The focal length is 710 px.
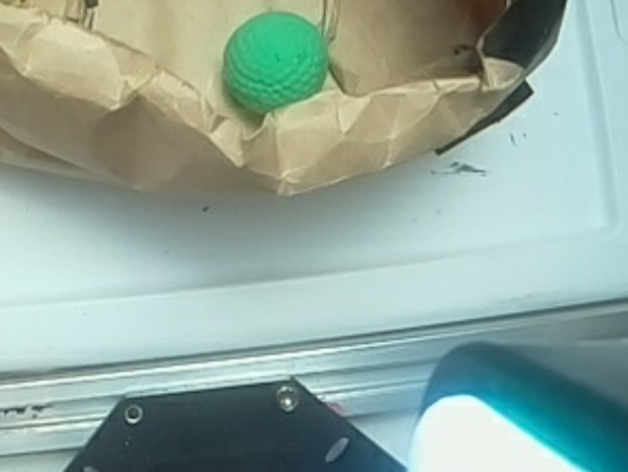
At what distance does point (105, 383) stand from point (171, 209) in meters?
0.078

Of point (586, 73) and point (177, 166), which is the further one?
point (586, 73)

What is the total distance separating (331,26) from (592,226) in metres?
0.143

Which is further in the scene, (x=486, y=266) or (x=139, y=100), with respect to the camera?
(x=486, y=266)

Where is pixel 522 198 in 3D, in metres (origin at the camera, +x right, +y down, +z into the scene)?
(0.089, -0.016, 0.328)

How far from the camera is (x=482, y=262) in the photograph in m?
0.323

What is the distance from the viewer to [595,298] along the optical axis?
1.105ft

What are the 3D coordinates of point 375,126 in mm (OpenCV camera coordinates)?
(17, -30, 200)

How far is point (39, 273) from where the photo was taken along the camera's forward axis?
0.914ft

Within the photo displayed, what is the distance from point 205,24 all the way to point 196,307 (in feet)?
0.390

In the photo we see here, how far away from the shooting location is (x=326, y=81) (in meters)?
0.298

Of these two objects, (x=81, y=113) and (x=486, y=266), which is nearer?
(x=81, y=113)

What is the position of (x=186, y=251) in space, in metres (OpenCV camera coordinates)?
(-0.052, 0.007, 0.292)

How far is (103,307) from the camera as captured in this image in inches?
11.20

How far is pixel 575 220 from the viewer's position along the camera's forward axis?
334 millimetres

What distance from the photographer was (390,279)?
1.027 feet

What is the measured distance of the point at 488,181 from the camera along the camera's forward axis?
32.4 centimetres

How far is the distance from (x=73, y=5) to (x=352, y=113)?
145mm

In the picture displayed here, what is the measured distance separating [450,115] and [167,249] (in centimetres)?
13.5

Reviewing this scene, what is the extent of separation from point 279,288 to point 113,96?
0.146m

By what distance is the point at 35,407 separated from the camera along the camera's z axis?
0.284 metres
